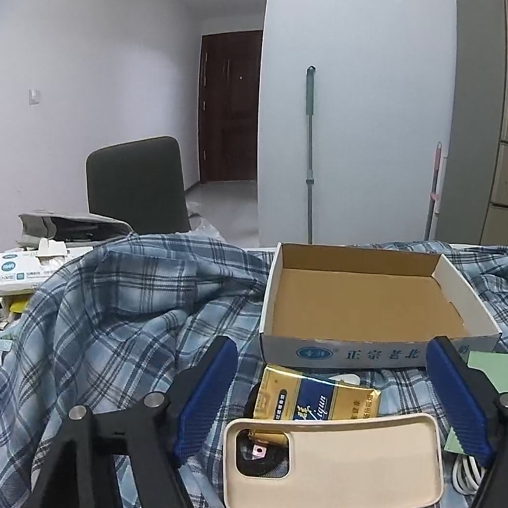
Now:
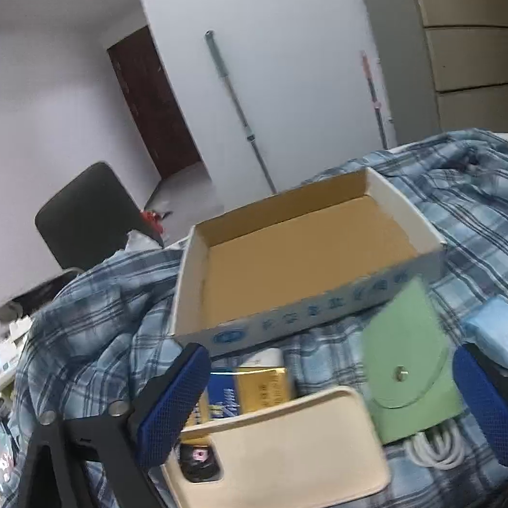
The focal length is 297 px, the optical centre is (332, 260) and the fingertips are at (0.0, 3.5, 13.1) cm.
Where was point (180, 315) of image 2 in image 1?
[267, 317]
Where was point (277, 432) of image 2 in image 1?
[358, 441]
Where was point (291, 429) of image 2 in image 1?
[371, 441]
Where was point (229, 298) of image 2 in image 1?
[303, 320]
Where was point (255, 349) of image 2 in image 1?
[330, 371]
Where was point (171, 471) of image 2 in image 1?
[227, 459]
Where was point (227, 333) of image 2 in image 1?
[314, 350]
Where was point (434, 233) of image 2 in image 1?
[494, 322]
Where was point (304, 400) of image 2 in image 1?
[390, 418]
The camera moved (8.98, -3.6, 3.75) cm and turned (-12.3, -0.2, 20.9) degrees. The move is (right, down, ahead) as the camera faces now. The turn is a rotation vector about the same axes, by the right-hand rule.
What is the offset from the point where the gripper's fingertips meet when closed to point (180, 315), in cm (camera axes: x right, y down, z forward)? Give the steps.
Same point in image 1: (267, 317)
Lens distortion: too large to triangulate
Depth: about 24.0 cm
Right of the camera: about -13.7 cm
Down from the camera: about 4.9 cm
Offset = (right, down, depth) - fingertips = (-13.7, 4.9, 24.0) - (0.0, 3.5, 13.1) = (-13.7, 1.4, 10.9) cm
Between the fingers? no
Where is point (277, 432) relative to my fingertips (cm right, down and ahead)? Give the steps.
Same point in image 1: (358, 441)
Lens distortion: too large to triangulate
Depth: about 16.1 cm
Right of the camera: about -3.4 cm
Down from the camera: about 10.7 cm
Offset = (right, down, depth) - fingertips = (-3.4, 10.7, 16.1) - (0.0, 3.5, 13.1) = (-3.4, 7.2, 3.0) cm
Between the fingers? no
